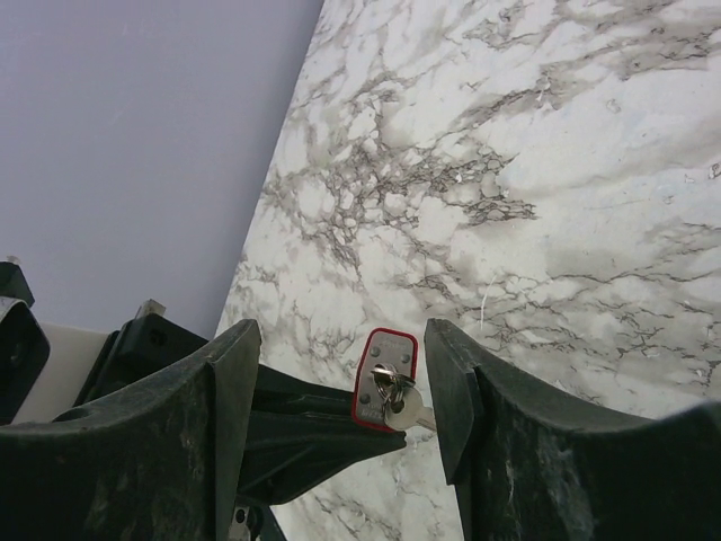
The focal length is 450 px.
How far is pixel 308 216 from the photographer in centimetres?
59.2

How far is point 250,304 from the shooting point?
68.0 centimetres

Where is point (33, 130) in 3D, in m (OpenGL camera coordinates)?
(-0.455, 0.197, -0.606)

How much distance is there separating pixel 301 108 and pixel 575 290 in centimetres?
55.5

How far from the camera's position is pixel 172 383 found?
0.295 feet

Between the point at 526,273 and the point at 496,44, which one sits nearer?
the point at 526,273

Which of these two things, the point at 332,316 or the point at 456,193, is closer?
the point at 456,193

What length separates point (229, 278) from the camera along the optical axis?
2.639 feet

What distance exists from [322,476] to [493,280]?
187 mm

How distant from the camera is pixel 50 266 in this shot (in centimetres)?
65.6

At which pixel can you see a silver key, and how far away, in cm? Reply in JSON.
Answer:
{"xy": [408, 407], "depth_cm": 14.2}

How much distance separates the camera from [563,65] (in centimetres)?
31.9

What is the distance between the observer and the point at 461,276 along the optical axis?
35.1cm

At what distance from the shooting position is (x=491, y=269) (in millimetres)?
329

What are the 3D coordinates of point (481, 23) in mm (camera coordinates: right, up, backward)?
(109, 229, -404)

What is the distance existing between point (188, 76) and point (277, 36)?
6.54 inches

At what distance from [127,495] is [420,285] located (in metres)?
0.334

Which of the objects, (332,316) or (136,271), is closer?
(332,316)
